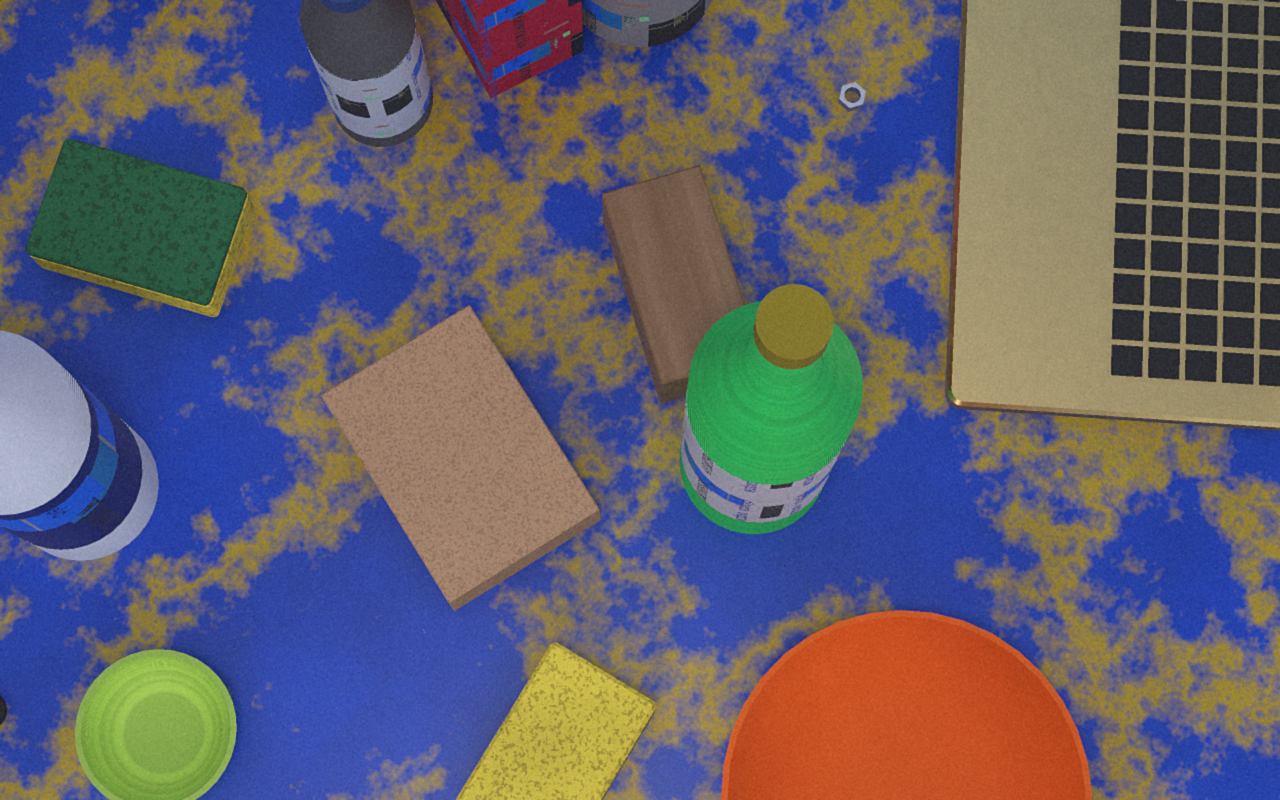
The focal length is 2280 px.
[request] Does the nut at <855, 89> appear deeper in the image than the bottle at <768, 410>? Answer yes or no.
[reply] yes
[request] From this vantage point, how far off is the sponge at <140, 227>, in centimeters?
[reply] Roughly 116.5 cm.
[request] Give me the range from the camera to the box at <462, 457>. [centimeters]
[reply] I'd say 113.6 cm.
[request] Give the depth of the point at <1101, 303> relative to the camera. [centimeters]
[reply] Close to 117.9 cm.
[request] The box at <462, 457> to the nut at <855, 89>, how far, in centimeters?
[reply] My estimate is 28.9 cm.
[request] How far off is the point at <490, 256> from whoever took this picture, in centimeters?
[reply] That's 119.5 cm.
